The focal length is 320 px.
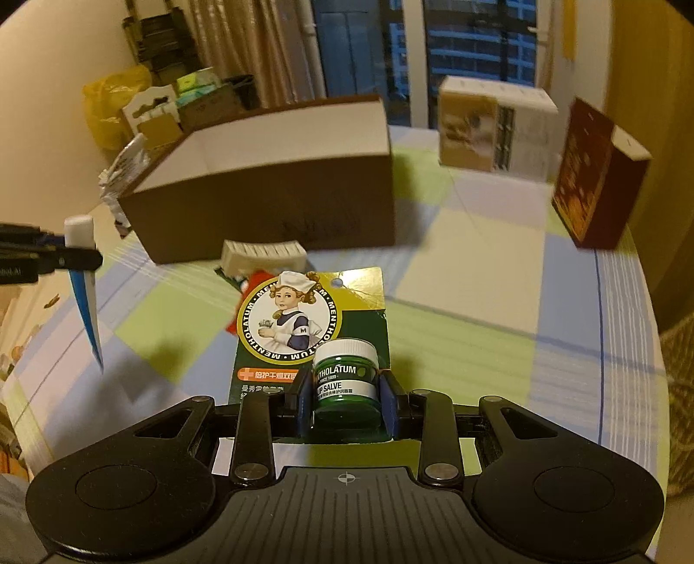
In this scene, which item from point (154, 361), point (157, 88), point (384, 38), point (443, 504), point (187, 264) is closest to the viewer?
point (443, 504)

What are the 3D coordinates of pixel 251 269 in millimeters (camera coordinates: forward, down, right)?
(323, -32, -98)

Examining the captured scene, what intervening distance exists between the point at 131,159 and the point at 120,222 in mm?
249

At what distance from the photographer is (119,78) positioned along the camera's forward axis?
101.7cm

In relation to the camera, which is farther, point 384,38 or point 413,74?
point 384,38

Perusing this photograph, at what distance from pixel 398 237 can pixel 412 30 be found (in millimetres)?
1480

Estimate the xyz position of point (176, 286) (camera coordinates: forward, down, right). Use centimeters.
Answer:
(37.5, -1.7, -21.7)

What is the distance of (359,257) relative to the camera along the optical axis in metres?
0.367

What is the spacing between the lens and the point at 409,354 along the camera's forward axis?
27.7 centimetres

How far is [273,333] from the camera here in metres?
0.171

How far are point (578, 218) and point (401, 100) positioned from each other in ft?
10.157

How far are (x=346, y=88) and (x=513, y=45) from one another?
1527mm

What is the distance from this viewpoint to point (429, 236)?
37.8cm

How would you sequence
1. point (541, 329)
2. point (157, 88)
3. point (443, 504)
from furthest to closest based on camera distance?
1. point (157, 88)
2. point (541, 329)
3. point (443, 504)

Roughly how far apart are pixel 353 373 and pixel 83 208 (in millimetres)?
1906

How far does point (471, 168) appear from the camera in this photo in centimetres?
47.3

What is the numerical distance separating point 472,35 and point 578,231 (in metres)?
2.652

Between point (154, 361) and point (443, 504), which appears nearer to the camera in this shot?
point (443, 504)

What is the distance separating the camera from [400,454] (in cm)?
22.0

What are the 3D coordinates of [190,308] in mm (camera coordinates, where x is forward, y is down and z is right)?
(346, 9, -181)

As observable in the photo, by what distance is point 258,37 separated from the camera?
1176 millimetres

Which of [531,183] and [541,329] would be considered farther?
[531,183]

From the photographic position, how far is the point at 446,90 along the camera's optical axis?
393 millimetres
